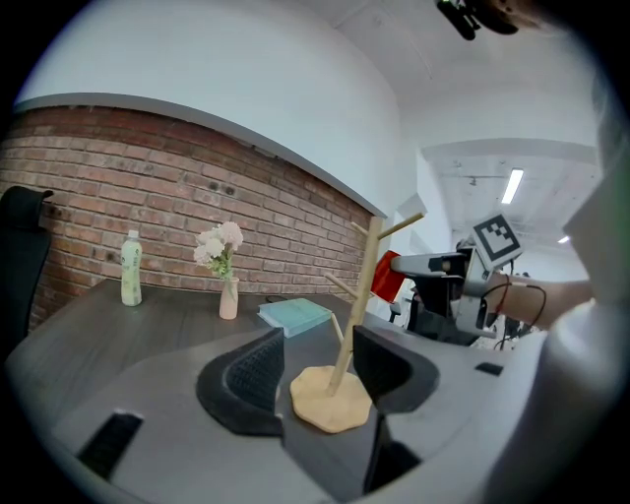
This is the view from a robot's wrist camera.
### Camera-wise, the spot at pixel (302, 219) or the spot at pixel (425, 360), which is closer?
The spot at pixel (425, 360) is in front.

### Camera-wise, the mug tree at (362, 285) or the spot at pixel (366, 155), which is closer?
The mug tree at (362, 285) is in front.

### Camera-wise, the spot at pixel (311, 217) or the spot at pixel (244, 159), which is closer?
The spot at pixel (244, 159) is in front.

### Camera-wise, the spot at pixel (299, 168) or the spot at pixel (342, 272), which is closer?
The spot at pixel (299, 168) is in front.

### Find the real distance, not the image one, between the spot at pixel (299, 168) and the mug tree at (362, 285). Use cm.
That's roughly 75.2 centimetres.

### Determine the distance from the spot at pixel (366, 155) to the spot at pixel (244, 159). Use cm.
About 76.0 centimetres apart.

